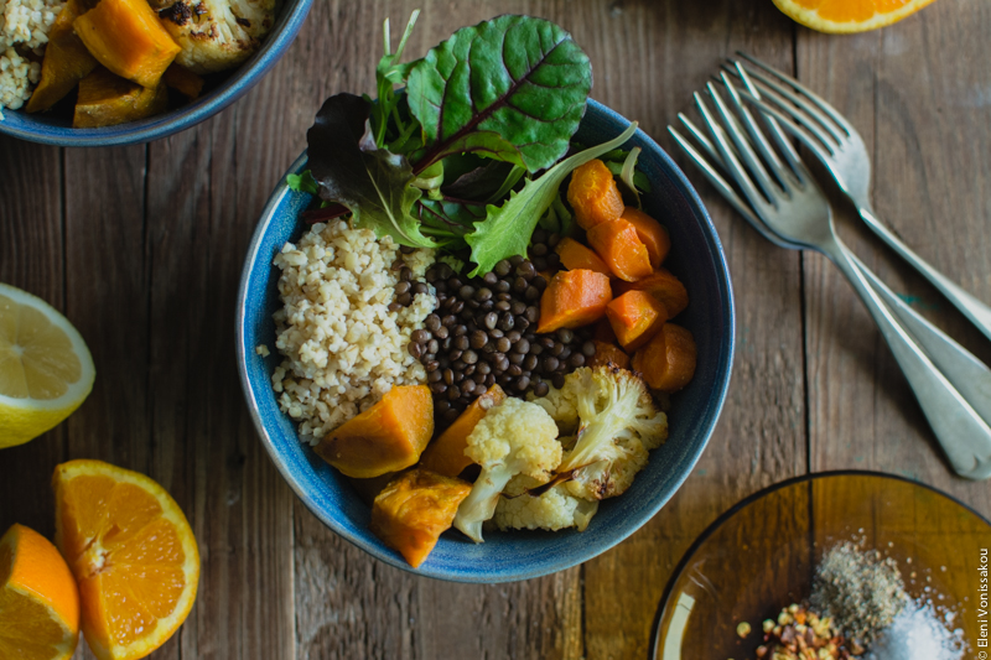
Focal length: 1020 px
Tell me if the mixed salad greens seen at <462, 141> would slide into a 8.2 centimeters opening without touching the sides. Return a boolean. false
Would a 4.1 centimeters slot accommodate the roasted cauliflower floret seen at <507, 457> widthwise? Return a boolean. true
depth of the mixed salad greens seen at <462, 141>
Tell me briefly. That's 33.8 centimeters.
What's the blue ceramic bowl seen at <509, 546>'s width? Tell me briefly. It's about 16.4 centimeters across.
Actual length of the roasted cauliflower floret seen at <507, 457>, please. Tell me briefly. around 4.9 centimeters
